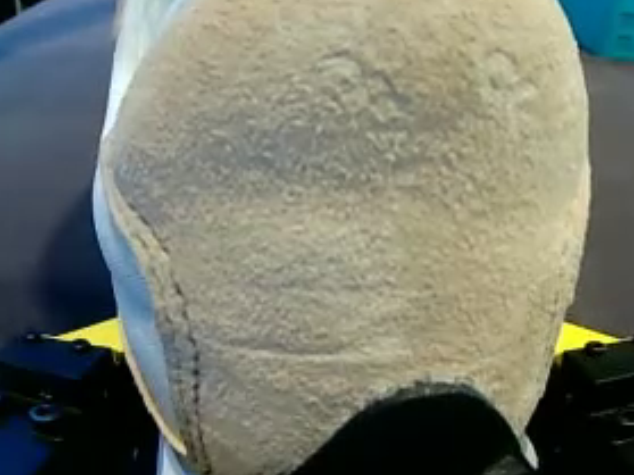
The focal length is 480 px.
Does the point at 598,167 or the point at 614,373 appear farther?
the point at 598,167

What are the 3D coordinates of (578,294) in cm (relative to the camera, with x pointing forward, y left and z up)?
(15.8, -9.5, -2.5)

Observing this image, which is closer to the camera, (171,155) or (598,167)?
(171,155)

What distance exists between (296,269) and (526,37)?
0.04 m

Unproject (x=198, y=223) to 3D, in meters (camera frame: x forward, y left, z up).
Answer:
(0.057, 0.014, 0.001)

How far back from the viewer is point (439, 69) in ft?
0.16

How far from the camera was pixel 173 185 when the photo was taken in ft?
0.18

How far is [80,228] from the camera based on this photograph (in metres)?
0.18

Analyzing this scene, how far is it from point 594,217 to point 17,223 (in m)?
0.26

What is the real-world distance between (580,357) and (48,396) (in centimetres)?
9.3

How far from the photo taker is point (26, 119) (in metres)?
0.26

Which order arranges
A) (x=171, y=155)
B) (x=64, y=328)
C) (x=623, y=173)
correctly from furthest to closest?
(x=623, y=173) → (x=64, y=328) → (x=171, y=155)

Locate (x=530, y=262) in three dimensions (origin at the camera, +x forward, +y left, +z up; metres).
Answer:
(0.059, -0.028, -0.004)

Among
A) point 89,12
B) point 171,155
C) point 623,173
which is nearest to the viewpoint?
point 171,155

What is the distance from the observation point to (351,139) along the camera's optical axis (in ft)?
0.17

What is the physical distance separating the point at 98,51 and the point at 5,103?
10.7cm

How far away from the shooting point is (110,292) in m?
0.16

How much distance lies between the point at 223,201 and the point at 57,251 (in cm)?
14.7

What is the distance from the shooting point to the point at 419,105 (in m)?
0.05

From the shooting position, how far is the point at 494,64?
50mm

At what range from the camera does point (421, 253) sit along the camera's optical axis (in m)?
0.06

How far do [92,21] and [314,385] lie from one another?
49.5 centimetres

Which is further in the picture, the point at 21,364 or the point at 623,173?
the point at 623,173
